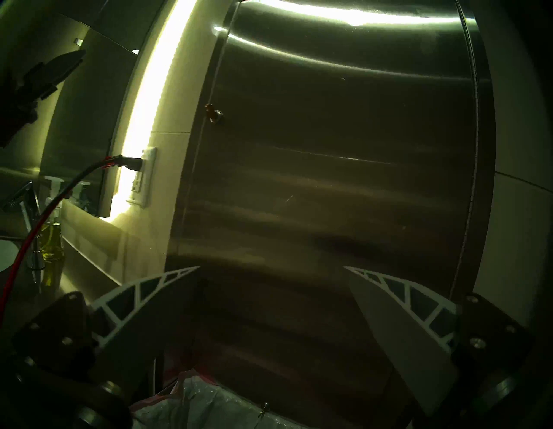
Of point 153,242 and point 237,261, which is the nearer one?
point 237,261

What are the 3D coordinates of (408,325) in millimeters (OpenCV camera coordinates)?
(46, 38, 63)

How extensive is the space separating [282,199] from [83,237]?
570mm

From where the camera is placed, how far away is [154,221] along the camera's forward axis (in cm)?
37.9

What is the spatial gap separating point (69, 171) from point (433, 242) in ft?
2.384

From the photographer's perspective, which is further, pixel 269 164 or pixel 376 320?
pixel 269 164

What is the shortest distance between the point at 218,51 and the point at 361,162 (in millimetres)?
319

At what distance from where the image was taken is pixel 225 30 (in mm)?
337

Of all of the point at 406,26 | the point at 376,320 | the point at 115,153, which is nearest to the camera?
the point at 376,320

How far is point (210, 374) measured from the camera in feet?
1.160

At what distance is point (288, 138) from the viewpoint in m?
0.282

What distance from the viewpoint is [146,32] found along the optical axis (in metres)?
0.350

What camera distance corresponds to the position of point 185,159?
1.145ft

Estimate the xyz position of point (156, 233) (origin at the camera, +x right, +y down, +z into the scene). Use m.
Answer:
(-0.215, 0.038, 0.375)

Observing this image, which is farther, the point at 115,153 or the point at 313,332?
the point at 115,153

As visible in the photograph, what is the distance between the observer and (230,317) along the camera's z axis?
0.315 meters

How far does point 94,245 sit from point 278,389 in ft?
1.719

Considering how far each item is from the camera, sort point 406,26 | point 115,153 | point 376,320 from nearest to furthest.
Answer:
point 376,320
point 406,26
point 115,153

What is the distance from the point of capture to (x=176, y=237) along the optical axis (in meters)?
0.349

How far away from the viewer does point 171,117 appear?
0.378 meters

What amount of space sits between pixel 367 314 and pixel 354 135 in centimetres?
22.2

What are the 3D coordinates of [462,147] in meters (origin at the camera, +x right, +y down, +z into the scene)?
(0.216, -0.075, 0.203)

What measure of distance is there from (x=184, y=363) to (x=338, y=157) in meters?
0.460
